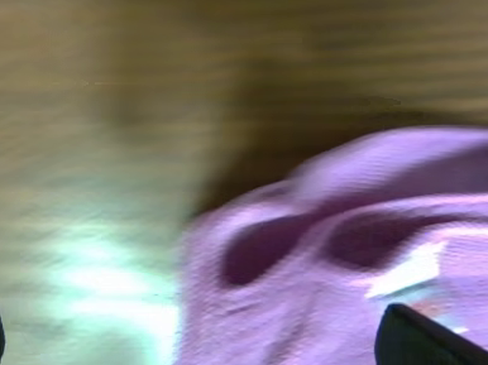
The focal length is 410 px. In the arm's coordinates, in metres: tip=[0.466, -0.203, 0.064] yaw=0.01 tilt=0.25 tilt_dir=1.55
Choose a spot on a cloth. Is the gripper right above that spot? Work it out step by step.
Cloth: pixel (427, 219)
Going straight down, the gripper lands at: (181, 228)
Offset right in the image ≈ 0.088 m
Offset up in the image ≈ 0.009 m
Image right, in the arm's axes = (cos(yaw), sin(yaw)) = (cos(0.01), sin(0.01)) = (1.000, 0.010)
Image up, in the arm's axes = (-sin(yaw), cos(yaw)) = (-0.010, 1.000)
Move = offset right × image right + offset up × image up = 0.088 × (1.000, 0.010) + 0.009 × (-0.010, 1.000) = (0.088, 0.010) m
New position = tip + move = (0.466, -0.203) + (0.088, 0.010) = (0.554, -0.193) m
Distance to move = √(0.088² + 0.010²) = 0.089 m
Lined up (within 0.02 m)? 0.089 ≥ 0.02, so no
